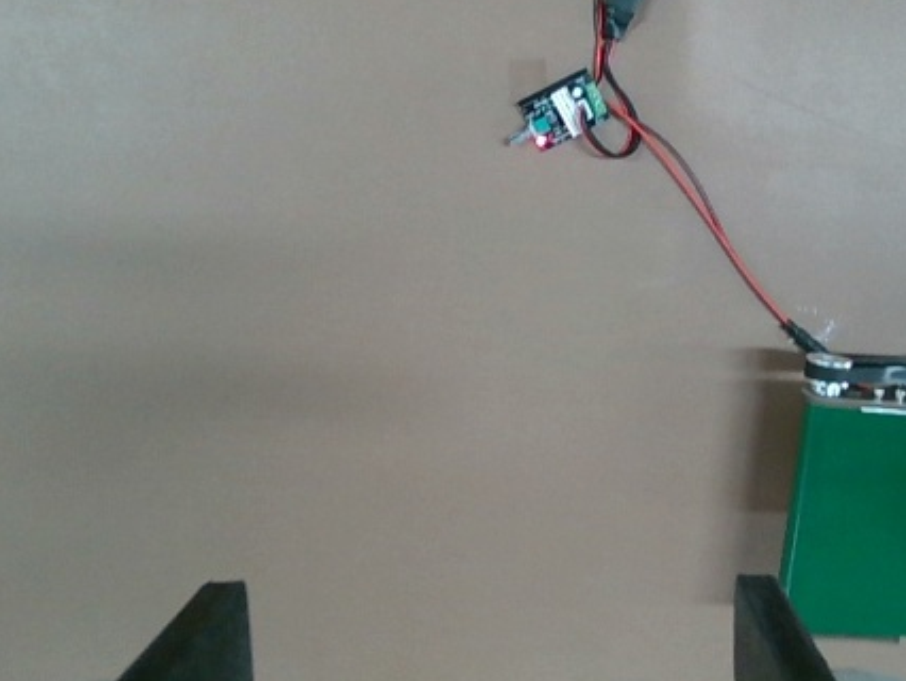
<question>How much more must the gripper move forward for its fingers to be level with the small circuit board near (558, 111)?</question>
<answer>36.7 cm</answer>
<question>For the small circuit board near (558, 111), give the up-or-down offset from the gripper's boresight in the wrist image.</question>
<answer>up 14.0 cm</answer>
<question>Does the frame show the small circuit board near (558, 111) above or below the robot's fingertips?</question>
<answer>above</answer>
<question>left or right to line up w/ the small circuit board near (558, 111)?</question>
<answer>right</answer>
